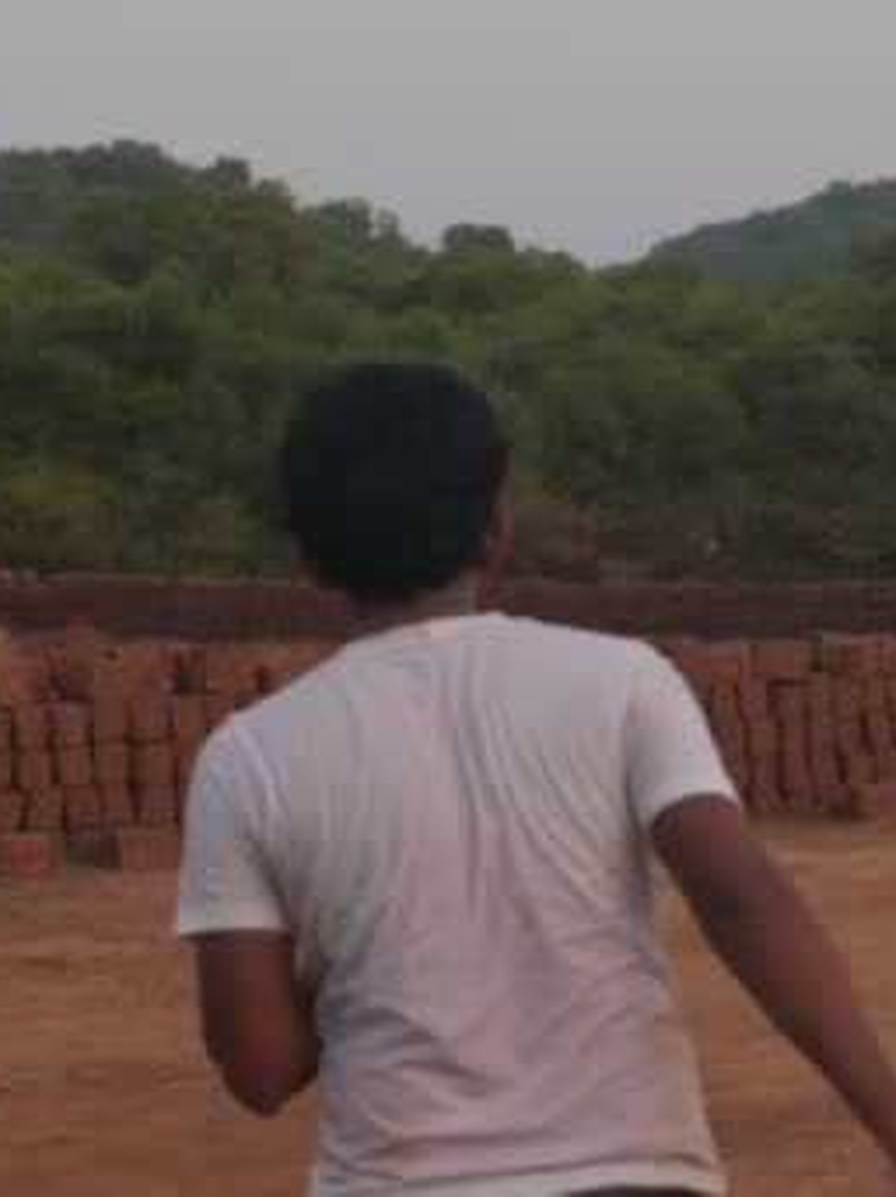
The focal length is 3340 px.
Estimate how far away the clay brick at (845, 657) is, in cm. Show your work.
Edges: (816, 653), (880, 656)
Actual size ≈ 37.5 cm
Size in the image = √((880 - 816)² + (656 - 653)²) = 64 px
Depth = focal length × actual size / size in the image = 3340 × 37.5 / 64 = 1957.0 cm
